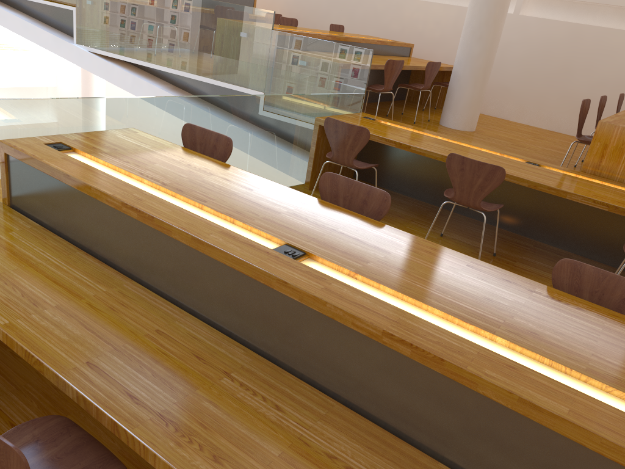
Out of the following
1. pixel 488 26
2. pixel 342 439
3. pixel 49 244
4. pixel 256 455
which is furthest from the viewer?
pixel 488 26

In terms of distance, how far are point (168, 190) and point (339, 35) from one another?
490cm

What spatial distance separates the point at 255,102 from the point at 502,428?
9.84 feet

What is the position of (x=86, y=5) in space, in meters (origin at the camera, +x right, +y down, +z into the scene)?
(-2.65, -2.69, 6.36)

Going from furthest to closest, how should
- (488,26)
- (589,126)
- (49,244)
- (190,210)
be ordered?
(589,126)
(488,26)
(49,244)
(190,210)

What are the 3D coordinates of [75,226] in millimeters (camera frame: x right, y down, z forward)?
(-1030, -33, 2352)

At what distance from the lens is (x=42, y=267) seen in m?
2.15

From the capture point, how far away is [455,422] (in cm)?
148

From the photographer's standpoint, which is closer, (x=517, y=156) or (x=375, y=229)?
(x=375, y=229)

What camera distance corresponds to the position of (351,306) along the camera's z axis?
162 cm

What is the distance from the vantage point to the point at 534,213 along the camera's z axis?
4241 millimetres

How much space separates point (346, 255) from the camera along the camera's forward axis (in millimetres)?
1953

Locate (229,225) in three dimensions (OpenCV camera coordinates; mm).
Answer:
(-321, -37, 2098)

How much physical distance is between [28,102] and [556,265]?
2.53 m

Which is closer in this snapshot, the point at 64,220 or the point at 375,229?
the point at 375,229

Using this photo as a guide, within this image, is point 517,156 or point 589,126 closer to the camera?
point 517,156

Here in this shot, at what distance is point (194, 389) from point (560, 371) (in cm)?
106

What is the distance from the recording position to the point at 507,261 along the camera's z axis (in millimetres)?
3785

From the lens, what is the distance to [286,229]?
2086 mm

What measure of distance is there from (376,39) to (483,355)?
20.8 feet

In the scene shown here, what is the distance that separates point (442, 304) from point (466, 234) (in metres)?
2.55

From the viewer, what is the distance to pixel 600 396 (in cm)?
143

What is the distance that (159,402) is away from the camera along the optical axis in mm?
1564
